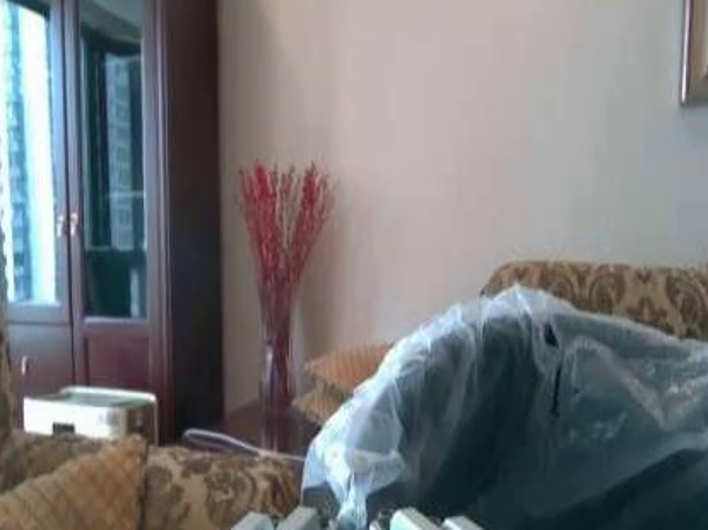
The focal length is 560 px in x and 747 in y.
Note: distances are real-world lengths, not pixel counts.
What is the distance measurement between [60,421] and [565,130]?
6.455 ft

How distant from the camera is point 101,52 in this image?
2.223m

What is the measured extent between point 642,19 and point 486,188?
0.683m

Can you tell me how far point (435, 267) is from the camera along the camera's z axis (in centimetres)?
226.4

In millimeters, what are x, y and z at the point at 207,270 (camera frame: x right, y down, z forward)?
(-648, 19, 2404)

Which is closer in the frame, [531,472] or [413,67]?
[531,472]

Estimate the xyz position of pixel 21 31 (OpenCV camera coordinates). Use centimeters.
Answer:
(-143.9, -75.6, 234.4)

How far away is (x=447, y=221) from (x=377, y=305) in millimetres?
382

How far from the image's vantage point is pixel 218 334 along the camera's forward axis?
8.113 feet

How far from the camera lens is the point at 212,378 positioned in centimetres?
241.8

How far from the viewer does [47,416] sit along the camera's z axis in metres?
1.817

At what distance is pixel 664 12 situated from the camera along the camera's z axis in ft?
6.765

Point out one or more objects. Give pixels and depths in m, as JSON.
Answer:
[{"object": "dark cabinet", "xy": [48, 158], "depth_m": 2.302}]

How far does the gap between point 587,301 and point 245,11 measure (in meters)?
1.698

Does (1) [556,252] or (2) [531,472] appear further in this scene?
(1) [556,252]

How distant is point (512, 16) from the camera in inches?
86.64

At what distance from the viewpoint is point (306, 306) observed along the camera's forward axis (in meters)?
2.417

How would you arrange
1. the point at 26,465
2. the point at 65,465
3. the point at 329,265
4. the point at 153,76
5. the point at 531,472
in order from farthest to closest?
the point at 329,265
the point at 153,76
the point at 26,465
the point at 65,465
the point at 531,472
